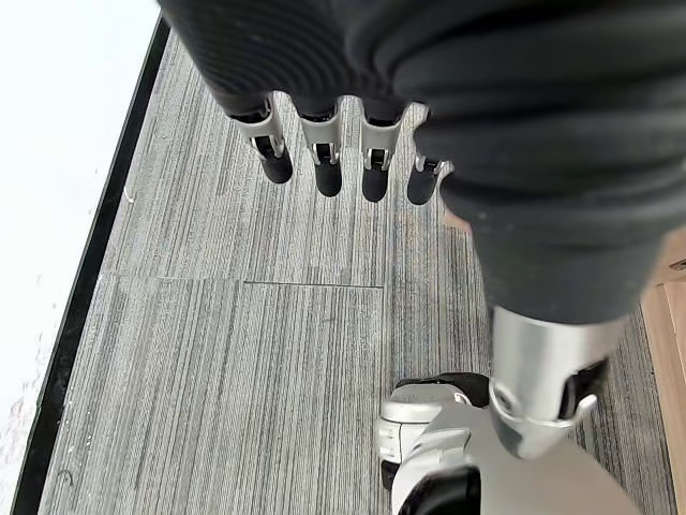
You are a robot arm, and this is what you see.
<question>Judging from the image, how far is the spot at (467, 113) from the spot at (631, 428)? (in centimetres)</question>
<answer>Approximately 79.2 cm.</answer>
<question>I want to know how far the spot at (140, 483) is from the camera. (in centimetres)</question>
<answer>Approximately 61.6 cm.</answer>
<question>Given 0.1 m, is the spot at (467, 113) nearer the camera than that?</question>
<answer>Yes.</answer>
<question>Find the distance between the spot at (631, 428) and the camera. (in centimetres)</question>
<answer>Approximately 60.2 cm.</answer>
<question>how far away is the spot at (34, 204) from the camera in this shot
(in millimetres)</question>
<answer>Approximately 623 mm.</answer>
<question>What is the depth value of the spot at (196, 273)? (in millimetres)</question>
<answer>Approximately 738 mm.</answer>
